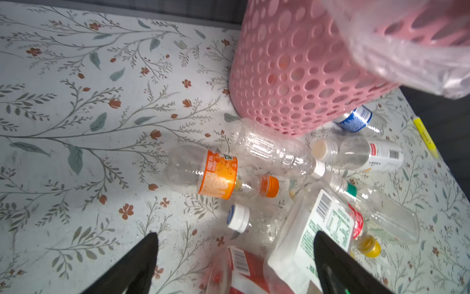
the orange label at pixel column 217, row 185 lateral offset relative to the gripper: left by 2 centimetres
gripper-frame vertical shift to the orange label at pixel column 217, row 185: down by 4 centimetres
